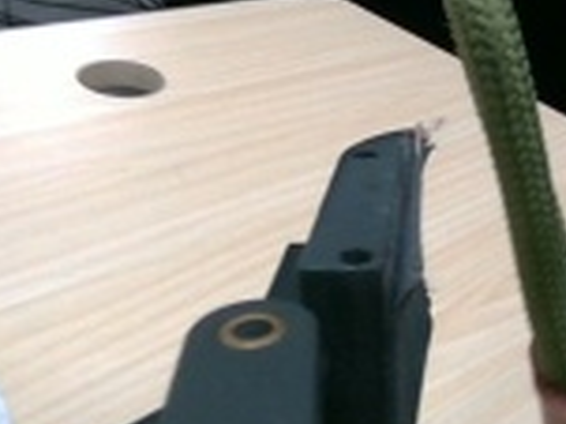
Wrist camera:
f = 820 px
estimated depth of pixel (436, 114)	0.53m
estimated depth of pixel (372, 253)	0.08m
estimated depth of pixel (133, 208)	0.41m
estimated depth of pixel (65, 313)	0.34m
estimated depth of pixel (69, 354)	0.33m
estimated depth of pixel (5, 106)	0.47m
